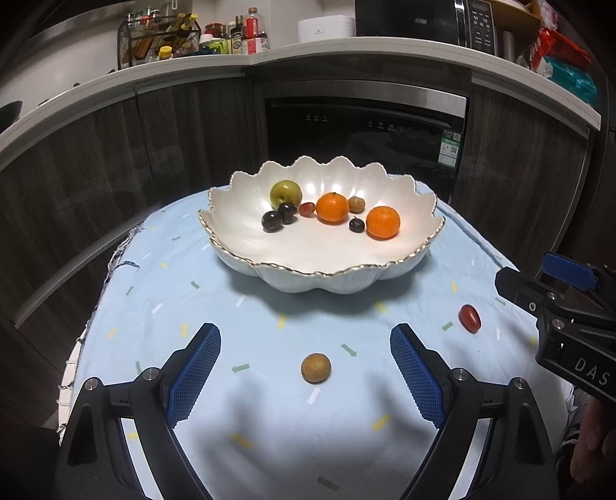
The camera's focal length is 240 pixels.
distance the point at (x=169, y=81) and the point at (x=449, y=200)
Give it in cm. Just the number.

76.2

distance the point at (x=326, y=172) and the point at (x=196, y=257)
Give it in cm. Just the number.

24.2

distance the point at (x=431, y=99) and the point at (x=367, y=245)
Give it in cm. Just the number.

39.5

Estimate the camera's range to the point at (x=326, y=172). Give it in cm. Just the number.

37.2

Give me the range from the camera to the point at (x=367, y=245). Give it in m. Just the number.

0.282

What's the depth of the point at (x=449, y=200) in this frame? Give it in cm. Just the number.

48.0

